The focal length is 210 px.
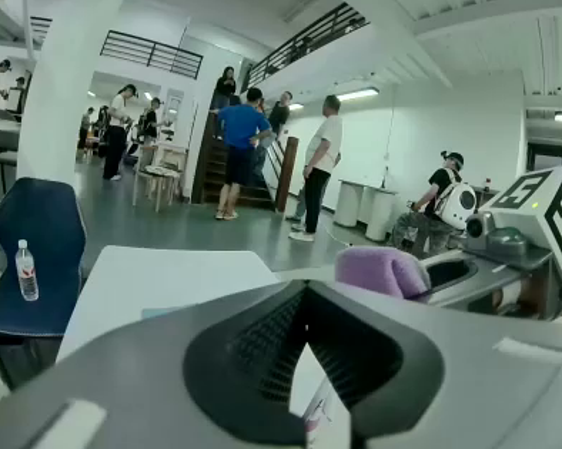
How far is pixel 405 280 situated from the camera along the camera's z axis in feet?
0.408

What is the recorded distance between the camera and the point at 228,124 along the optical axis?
236.7 cm

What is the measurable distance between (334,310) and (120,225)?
230.3 centimetres

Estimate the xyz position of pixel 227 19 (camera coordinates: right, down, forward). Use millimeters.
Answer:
(-1682, -5522, 4230)

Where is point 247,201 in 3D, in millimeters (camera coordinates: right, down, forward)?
(-543, -358, 3479)

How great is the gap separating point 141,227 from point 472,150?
385.0 cm

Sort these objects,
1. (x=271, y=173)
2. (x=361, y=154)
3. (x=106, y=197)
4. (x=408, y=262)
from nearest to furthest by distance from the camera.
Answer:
1. (x=408, y=262)
2. (x=106, y=197)
3. (x=361, y=154)
4. (x=271, y=173)

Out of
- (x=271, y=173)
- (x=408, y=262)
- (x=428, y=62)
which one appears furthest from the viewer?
(x=271, y=173)

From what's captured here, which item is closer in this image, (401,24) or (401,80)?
(401,24)

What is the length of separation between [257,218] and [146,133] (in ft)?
7.971

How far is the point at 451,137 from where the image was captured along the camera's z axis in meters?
2.199

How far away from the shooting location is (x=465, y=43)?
1.293 meters

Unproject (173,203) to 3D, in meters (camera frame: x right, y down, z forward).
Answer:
(-1.464, -0.247, 2.820)

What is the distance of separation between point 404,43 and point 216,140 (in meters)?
2.866

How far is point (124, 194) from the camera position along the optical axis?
2.612 meters

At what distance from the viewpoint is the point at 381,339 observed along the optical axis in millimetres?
66

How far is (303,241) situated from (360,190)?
4.884ft

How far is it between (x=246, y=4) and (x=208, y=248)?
6.518 meters

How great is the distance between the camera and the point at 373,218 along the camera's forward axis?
295.1cm

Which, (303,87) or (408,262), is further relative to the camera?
(303,87)

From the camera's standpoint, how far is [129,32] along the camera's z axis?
3670 mm

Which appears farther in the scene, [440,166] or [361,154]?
[361,154]

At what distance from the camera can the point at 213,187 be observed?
3237 millimetres
